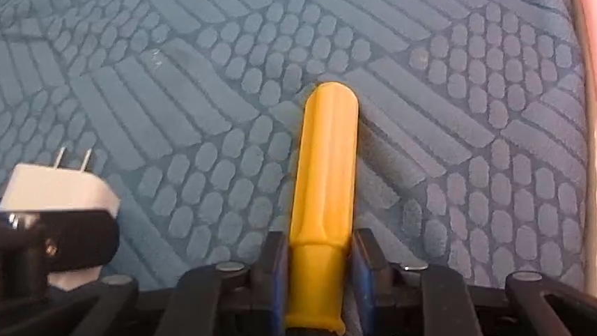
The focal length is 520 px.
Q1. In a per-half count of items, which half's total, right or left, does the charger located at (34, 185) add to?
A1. left

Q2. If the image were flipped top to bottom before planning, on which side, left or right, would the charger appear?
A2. left

